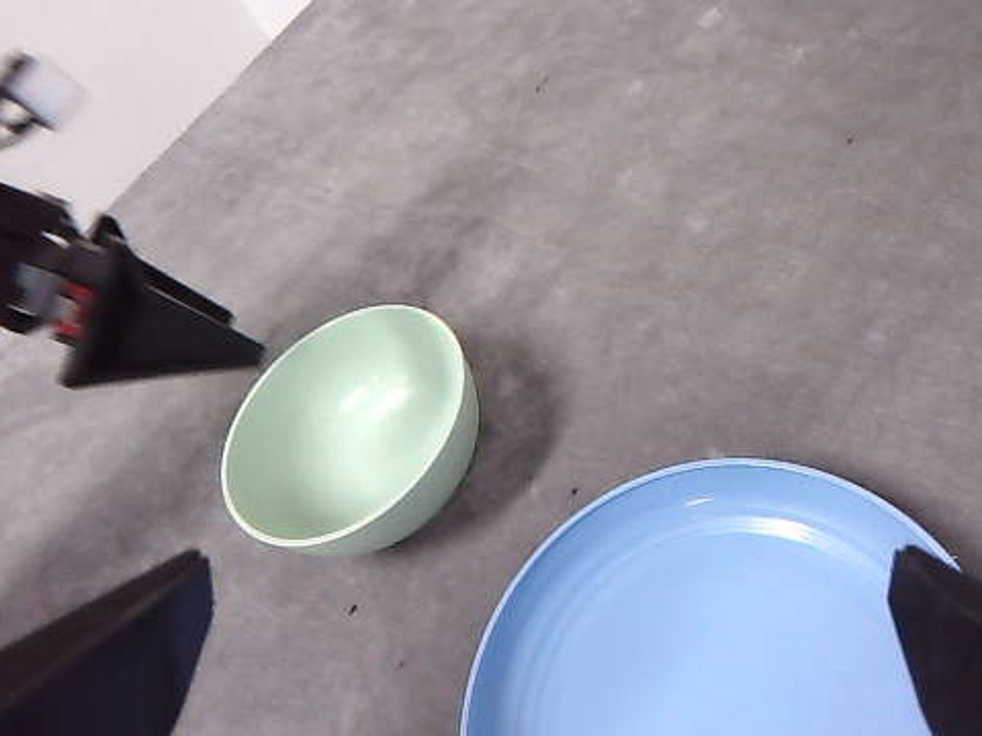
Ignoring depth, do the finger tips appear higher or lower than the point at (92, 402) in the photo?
In the photo, the finger tips appear lower than the point at (92, 402).
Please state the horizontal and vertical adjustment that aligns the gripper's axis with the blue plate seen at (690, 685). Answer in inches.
Aligning the claw with the blue plate seen at (690, 685) in gripper coordinates takes 2.1 in right and 6.9 in down.
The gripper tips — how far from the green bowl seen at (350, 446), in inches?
The green bowl seen at (350, 446) is 15.9 in away.
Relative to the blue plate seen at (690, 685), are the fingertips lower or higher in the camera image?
The fingertips are higher in the camera image.
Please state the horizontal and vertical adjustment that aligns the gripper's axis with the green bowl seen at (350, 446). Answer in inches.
In the gripper's frame, pointing the fingers straight at the green bowl seen at (350, 446) calls for a shift of 4.4 in left and 6.3 in down.
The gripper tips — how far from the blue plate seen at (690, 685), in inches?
The blue plate seen at (690, 685) is 10.2 in away.
